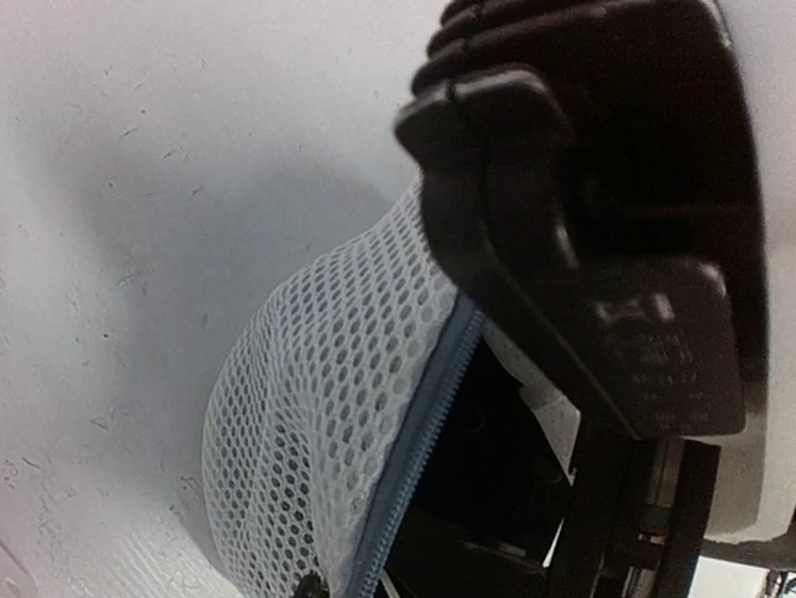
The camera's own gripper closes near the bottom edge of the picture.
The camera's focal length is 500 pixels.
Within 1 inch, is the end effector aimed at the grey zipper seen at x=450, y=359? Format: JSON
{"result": false}
